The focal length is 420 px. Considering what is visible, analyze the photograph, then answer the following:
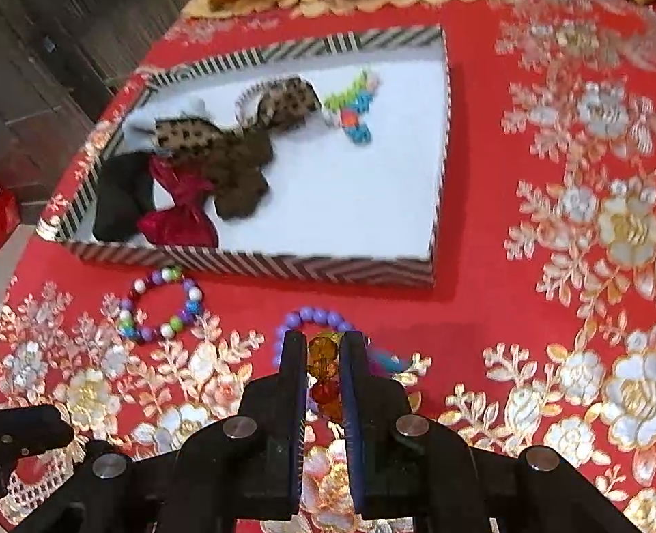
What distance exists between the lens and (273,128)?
1.109ft

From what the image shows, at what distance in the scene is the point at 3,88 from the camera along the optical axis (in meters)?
1.13

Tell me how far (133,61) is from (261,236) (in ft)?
3.42

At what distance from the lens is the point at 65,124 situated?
1230 mm

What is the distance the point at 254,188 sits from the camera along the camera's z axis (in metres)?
0.30

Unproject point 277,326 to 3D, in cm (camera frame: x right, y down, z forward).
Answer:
(-3.2, 3.8, 26.2)

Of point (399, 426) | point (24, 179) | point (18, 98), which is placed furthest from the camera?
point (24, 179)

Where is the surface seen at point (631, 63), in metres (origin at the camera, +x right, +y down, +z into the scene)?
(0.280, -0.178, 0.276)

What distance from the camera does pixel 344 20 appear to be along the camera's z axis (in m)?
0.42

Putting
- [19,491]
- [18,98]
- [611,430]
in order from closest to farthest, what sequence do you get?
[611,430] < [19,491] < [18,98]

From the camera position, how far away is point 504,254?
0.24 m

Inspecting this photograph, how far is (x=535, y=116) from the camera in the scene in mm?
281

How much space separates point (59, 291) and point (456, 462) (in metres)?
0.40

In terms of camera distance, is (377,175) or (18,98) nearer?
(377,175)

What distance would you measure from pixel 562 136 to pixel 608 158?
0.04 m

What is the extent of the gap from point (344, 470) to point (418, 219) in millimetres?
159

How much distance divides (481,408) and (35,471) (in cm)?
33.8

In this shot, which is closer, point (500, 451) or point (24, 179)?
point (500, 451)

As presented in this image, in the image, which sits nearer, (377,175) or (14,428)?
(14,428)

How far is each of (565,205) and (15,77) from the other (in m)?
1.54

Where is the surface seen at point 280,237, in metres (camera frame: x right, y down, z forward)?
(-0.033, -0.020, 0.291)

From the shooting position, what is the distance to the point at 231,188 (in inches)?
12.14

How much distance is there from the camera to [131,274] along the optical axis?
32.2cm
